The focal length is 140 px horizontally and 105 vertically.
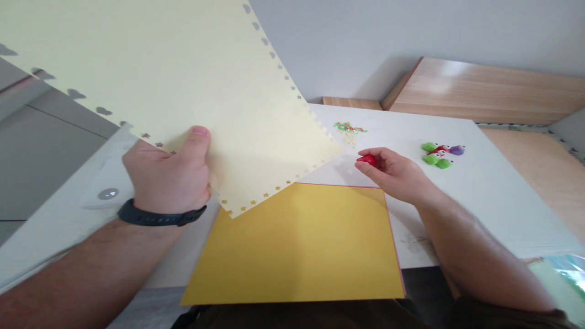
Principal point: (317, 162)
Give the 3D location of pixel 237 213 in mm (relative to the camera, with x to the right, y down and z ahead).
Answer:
(-101, 85, 180)

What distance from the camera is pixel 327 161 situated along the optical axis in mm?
240

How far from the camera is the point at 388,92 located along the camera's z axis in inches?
35.46

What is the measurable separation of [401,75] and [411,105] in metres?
0.224

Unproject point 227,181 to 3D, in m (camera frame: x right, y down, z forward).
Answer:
(-0.116, 0.033, 0.184)

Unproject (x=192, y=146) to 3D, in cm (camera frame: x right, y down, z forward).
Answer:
(-14.1, -2.3, 16.1)

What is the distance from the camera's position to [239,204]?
0.181 m

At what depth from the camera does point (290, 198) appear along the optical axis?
264mm

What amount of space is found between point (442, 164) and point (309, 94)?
88.1 cm

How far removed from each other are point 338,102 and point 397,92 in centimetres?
33.4

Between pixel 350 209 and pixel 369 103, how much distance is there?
0.974 metres

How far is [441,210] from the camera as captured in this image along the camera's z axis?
7.42 inches

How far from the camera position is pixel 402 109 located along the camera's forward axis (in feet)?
2.877

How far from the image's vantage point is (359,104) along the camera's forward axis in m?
0.926

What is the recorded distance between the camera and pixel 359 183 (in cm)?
30.9

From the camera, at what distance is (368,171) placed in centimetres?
23.1
